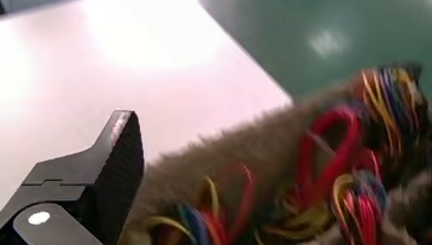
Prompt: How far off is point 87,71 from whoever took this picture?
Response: 34.7 in

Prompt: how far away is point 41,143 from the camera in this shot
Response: 30.4 in

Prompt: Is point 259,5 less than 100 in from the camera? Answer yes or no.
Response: yes

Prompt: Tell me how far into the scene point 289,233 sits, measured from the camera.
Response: 16.3 in

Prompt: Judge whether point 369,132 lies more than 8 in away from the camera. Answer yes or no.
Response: yes

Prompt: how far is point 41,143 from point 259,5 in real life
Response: 57.4 in

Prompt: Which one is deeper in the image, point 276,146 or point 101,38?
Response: point 101,38

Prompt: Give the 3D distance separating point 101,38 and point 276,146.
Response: 23.8 in

